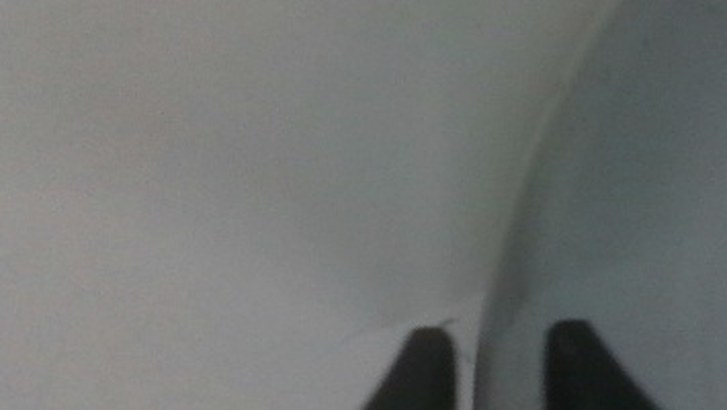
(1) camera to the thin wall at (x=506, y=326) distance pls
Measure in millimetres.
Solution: Its depth is about 129 mm.
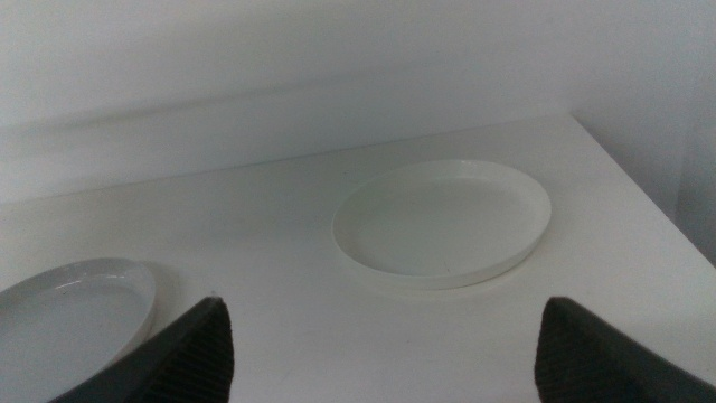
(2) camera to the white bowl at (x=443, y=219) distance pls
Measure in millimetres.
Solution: Its depth is about 450 mm.
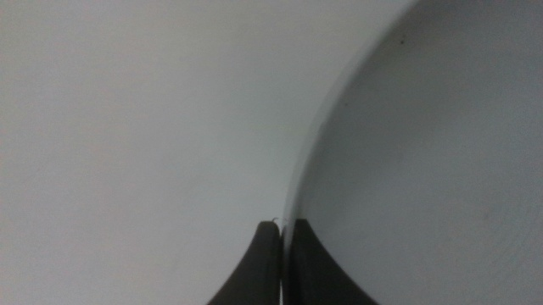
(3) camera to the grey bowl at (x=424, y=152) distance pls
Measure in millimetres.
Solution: Its depth is about 137 mm.
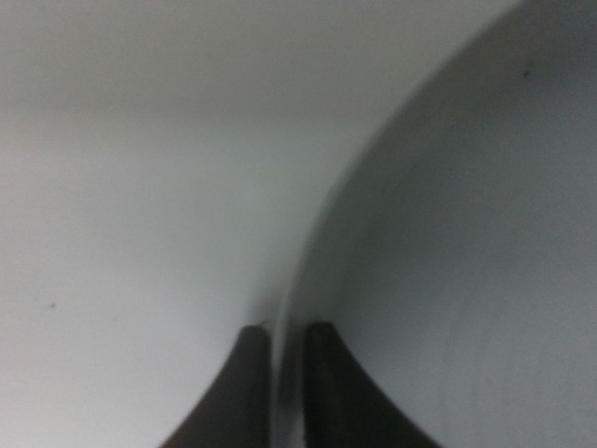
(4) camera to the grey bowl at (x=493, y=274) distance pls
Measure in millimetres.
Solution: Its depth is about 120 mm.
